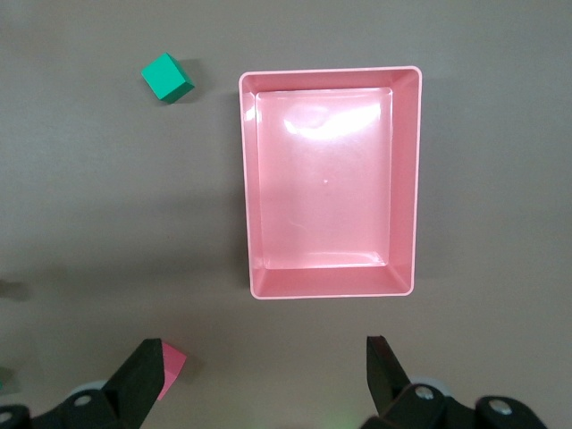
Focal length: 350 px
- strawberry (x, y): Not in frame.
